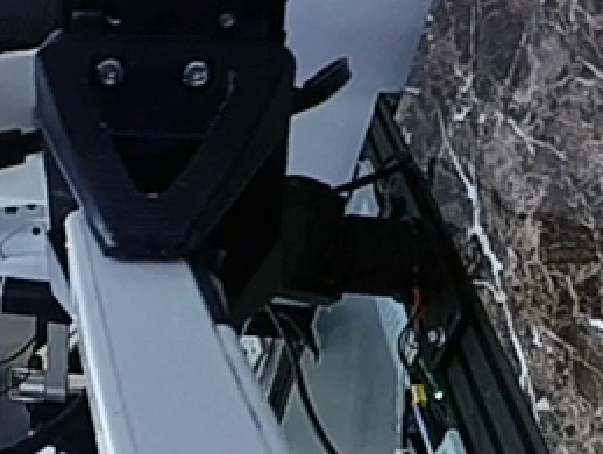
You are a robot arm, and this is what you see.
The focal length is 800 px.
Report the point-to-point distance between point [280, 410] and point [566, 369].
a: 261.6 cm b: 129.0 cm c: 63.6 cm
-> c: 63.6 cm
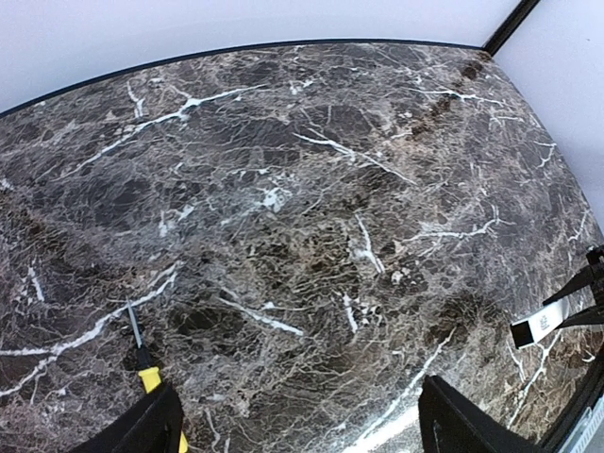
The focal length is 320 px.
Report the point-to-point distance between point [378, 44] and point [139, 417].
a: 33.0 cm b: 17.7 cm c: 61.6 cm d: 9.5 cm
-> c: 61.6 cm
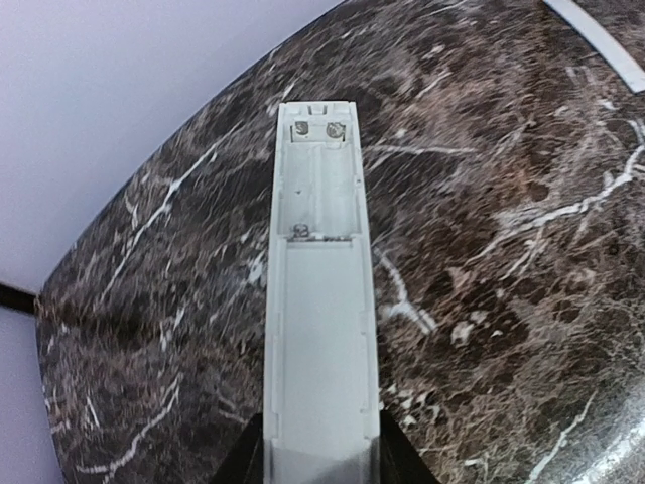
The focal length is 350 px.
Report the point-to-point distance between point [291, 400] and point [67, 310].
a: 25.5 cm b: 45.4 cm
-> b: 45.4 cm
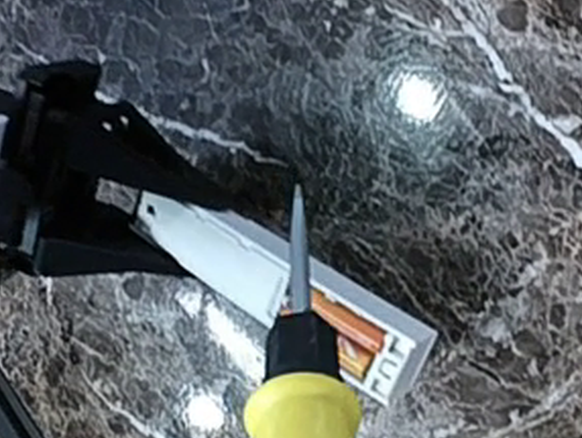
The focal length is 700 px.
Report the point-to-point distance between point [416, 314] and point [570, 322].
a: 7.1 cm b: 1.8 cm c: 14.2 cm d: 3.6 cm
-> a: 7.1 cm
